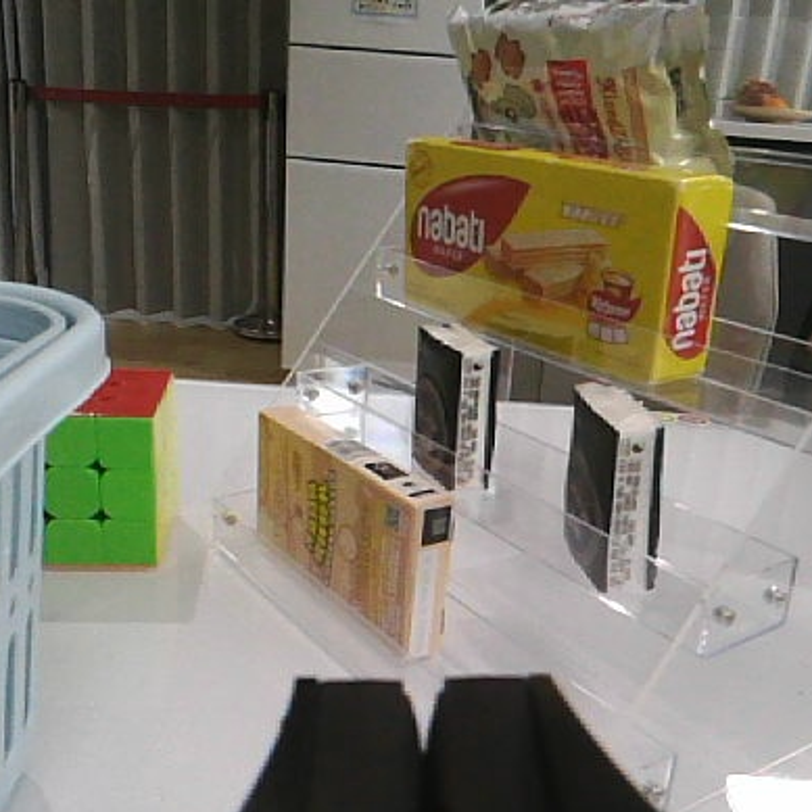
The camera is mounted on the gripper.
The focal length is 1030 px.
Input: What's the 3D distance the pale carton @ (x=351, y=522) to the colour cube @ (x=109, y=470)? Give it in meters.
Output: ~0.139 meters
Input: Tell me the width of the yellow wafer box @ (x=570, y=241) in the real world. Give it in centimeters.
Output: ~9.2 centimeters
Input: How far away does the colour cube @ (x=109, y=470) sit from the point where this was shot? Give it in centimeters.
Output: ~55.3 centimeters
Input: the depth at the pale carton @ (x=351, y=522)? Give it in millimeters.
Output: ~517 millimeters
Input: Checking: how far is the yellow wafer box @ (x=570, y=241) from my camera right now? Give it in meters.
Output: ~0.485 meters
